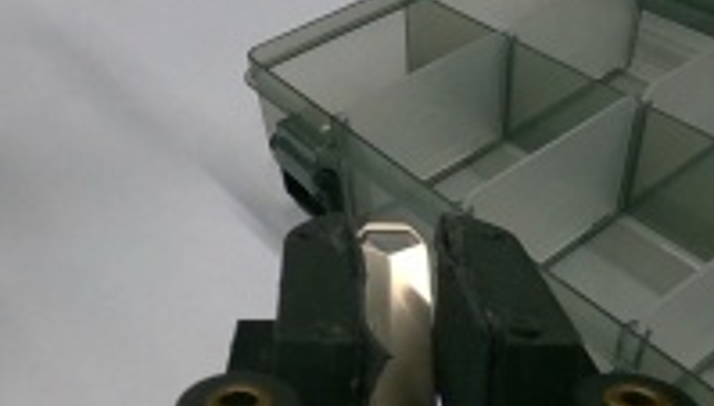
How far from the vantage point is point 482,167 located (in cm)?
25.5

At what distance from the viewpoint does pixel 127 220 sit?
0.250m

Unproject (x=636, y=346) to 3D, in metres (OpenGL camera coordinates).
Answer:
(0.053, -0.028, -0.150)

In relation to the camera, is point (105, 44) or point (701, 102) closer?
point (701, 102)

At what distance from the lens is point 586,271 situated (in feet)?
0.714

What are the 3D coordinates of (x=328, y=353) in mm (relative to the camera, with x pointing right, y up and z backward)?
(-2, -13, -65)

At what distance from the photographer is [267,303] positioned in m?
0.219

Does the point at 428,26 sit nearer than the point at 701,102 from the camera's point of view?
No

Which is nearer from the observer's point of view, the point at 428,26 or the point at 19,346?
the point at 19,346

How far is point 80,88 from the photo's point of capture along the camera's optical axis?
0.313m

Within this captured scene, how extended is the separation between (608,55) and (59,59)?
223mm

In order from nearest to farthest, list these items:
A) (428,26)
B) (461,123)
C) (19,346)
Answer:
1. (19,346)
2. (461,123)
3. (428,26)

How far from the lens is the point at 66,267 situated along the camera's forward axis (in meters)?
0.236

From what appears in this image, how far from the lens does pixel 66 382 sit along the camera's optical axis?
0.203 meters

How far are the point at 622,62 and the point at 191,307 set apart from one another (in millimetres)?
175

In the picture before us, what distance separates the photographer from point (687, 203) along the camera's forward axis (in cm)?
21.1

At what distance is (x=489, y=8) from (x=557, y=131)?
2.93 inches

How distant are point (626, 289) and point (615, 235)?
0.020 m

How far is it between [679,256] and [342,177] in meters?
0.096

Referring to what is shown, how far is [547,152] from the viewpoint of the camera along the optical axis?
19.2 cm

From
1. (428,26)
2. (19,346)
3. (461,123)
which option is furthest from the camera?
(428,26)

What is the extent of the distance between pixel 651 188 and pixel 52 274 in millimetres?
177

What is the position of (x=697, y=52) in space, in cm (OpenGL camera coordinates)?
(11.4, 5.0, -26.7)
